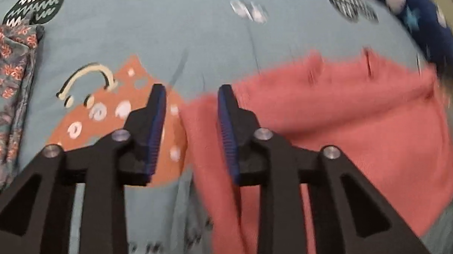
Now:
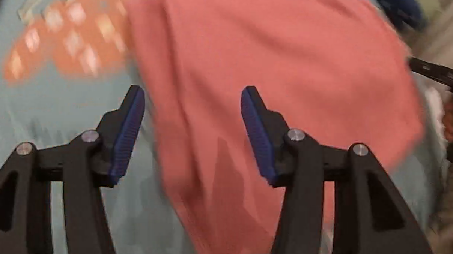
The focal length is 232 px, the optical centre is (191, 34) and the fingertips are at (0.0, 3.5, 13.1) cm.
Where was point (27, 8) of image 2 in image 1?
[68, 93]
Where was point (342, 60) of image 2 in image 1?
[391, 145]
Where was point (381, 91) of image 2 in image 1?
[423, 166]
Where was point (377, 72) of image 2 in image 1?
[421, 147]
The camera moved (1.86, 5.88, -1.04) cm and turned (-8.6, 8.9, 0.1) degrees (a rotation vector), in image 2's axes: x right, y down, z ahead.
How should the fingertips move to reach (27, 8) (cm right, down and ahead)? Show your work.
Same point in image 1: (68, 93)
Lens distortion: too large to triangulate
Depth ≈ 22.2 cm
Right of the camera ≈ -19.3 cm
Down from the camera ≈ -3.1 cm
From the fingertips = (right, down, depth) - fingertips = (-19.3, -3.1, 22.2) - (0.0, 3.5, 13.1) = (-19.3, -6.6, 9.1) cm
Would the fingertips close on that exact spot? no
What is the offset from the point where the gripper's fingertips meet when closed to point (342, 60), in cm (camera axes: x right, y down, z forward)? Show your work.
Same point in image 1: (391, 145)
Lens distortion: too large to triangulate
Depth ≈ 20.3 cm
Right of the camera ≈ 15.7 cm
Down from the camera ≈ 2.8 cm
From the fingertips = (right, down, depth) - fingertips = (15.7, 2.8, 20.3) - (0.0, 3.5, 13.1) = (15.7, -0.7, 7.2) cm
Would the fingertips close on that exact spot? no
